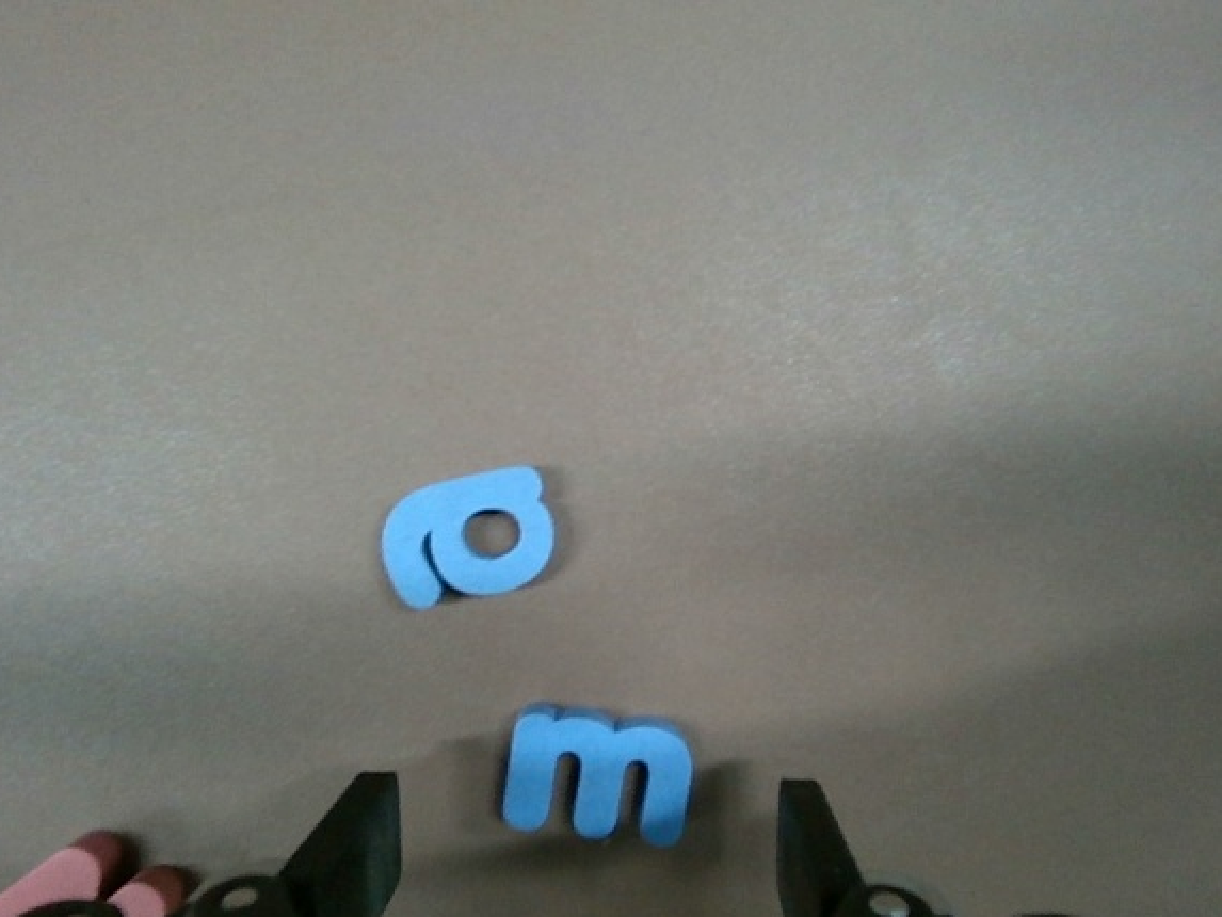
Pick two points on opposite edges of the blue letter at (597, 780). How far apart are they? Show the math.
Physical size ≈ 2.4 cm
Endpoints: (590, 837), (607, 716)
Apparent size = √((607 − 590)² + (837 − 716)²) = 122 px
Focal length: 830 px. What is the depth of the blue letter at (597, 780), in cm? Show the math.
Depth = focal length × physical size ÷ apparent size = 830 × 2.4 ÷ 122 = 16.3 cm
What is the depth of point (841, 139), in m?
0.169
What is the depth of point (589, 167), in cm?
16.6
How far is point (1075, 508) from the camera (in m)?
0.177
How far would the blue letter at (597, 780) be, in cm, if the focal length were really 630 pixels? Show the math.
Depth = focal length × physical size ÷ apparent size = 630 × 2.4 ÷ 122 = 12.4 cm
